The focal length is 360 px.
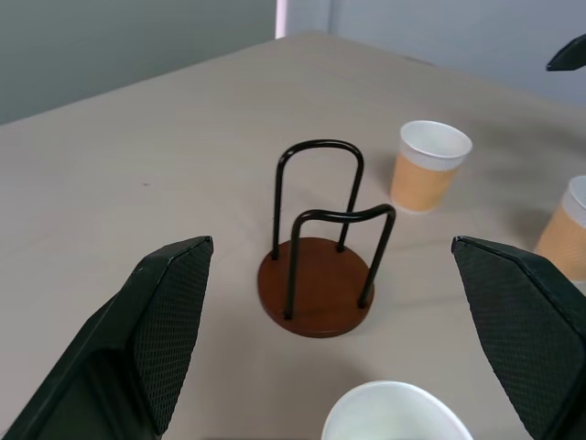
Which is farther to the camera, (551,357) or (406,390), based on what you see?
(406,390)

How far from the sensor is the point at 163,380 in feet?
0.228

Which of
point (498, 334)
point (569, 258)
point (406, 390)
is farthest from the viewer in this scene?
point (569, 258)

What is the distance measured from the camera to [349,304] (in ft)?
1.008

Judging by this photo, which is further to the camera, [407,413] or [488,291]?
[407,413]

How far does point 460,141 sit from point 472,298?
344 millimetres

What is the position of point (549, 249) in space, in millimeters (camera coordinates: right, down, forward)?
(247, 29, 346)

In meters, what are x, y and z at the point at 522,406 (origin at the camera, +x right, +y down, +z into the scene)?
(0.046, 0.038, 0.072)

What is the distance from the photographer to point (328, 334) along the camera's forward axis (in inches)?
11.44

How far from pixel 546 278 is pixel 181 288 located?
75 mm

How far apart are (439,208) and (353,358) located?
225 millimetres

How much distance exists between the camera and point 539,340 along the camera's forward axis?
0.222 feet

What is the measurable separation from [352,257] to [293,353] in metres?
0.109

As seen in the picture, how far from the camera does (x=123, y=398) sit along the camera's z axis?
0.061 metres

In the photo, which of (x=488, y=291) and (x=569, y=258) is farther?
(x=569, y=258)

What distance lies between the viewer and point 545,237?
35.3cm

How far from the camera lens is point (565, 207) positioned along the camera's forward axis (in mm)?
326

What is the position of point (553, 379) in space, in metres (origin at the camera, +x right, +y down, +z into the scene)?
(0.046, 0.029, 0.064)

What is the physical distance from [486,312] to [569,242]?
31.6 cm

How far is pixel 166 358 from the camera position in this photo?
71mm

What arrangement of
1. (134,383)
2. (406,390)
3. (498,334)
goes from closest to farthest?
(134,383) → (498,334) → (406,390)

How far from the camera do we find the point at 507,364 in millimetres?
78

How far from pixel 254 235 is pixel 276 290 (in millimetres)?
82
